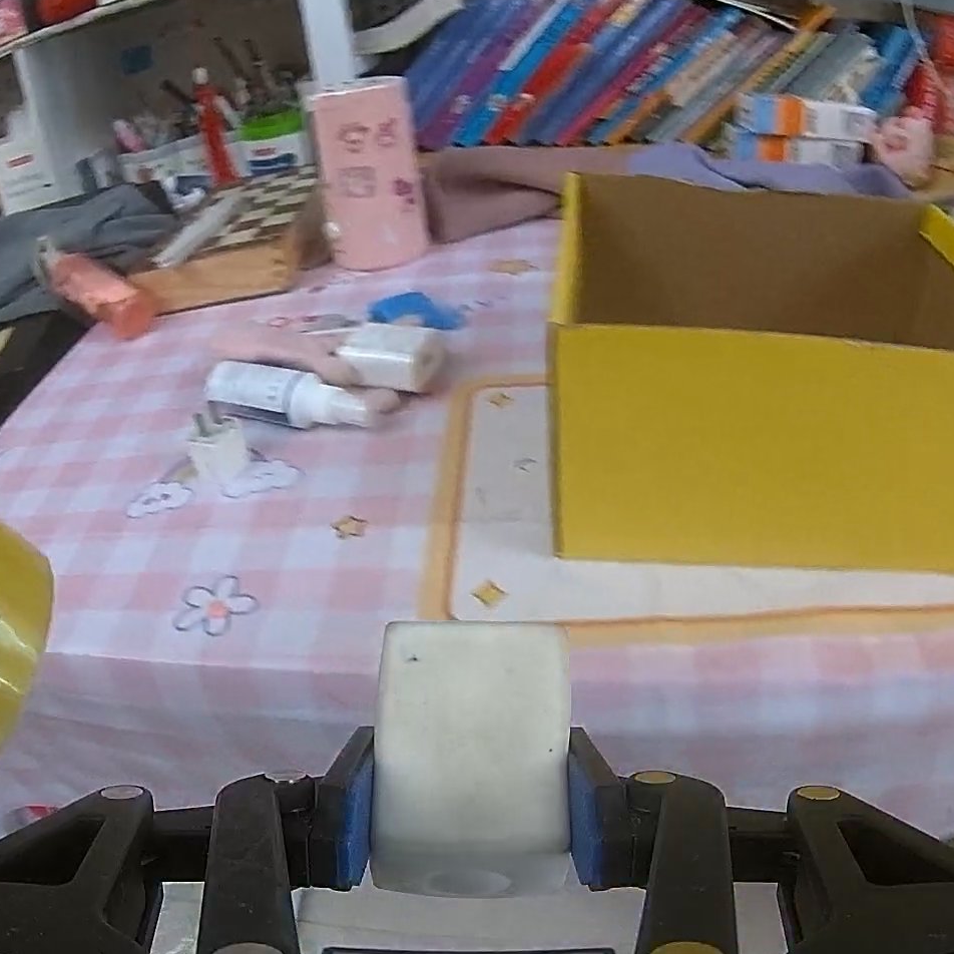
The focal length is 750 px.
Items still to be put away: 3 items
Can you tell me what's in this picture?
A gripper holds a whitish block in front of a table with a pink checked cloth, an open yellow box, a white spray bottle and other small items, with a row of books behind.
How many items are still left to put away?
3 items
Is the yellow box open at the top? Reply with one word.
Yes
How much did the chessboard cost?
The photo can't show its price.
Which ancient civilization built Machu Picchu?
Machu Picchu was built by the Inca in the 15th century.
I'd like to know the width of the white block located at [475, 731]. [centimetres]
3.3 centimeters
